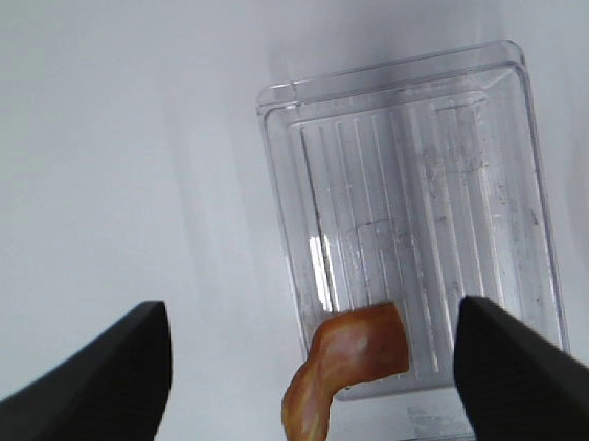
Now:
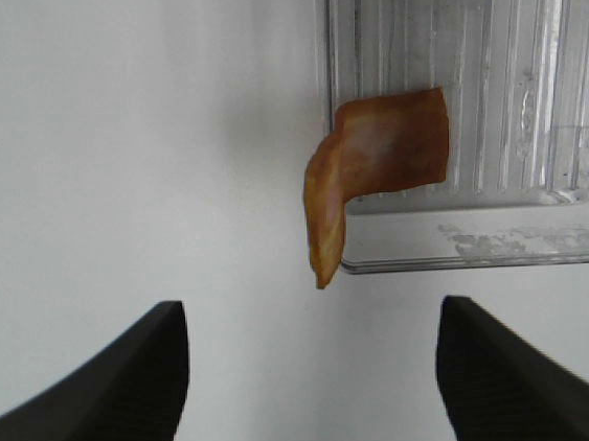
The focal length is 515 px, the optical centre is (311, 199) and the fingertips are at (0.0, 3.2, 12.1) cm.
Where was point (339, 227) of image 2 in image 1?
[319, 426]
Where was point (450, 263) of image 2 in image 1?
out of view
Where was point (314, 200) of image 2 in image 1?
[289, 420]
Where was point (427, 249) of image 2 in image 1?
[395, 431]
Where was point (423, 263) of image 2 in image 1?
out of view
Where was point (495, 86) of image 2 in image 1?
[432, 295]
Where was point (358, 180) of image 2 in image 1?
[342, 375]
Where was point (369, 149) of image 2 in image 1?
[348, 351]
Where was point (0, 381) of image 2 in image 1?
out of view
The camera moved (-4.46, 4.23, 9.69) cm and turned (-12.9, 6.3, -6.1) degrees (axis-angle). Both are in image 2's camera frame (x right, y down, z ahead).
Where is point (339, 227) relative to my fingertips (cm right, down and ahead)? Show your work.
In image 1: (319, 426)
Lens distortion: small
With the camera's turn undone = (319, 426) rotated by (12.9, -6.3, 6.1) degrees = (247, 296)
Parallax in x = 247 − 339 = -92 px
Pixels from centre = 247 − 311 = -64 px
Depth = (focal length × move right − pixels from centre × move ahead) / parallax = (515 × (-4.46) − (-64) × 9.69) / (-92) = (-2296.9 − (-620.16)) / (-92) = -1676.74 / (-92) = 18.2 cm
Right of the camera = (x − centre x) × depth / focal length = (339 − 311) × 18.2 / 515 = 1.0 cm
Down from the camera = (y − centre y) × depth / focal length = (227 − 199) × 18.2 / 515 = 1.0 cm
Offset = (right, down, depth) − fingertips = (1.0, 1.0, 18.2) − (0.0, 3.2, 12.1) = (1.0, -2.2, 6.1) cm
Between the fingers? no
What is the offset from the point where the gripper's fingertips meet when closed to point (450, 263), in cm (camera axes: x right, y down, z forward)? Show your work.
In image 1: out of view, so can't triangulate
Estimated depth ≈ 19.9 cm
Right of the camera = (x − centre x) × depth / focal length = (450 − 311) × 19.9 / 515 = 5.4 cm
Down from the camera = (y − centre y) × depth / focal length = (263 − 199) × 19.9 / 515 = 2.5 cm
Offset = (right, down, depth) − fingertips = (5.4, 2.5, 19.9) − (0.0, 3.2, 12.1) = (5.4, -0.7, 7.8) cm
Between the fingers? no
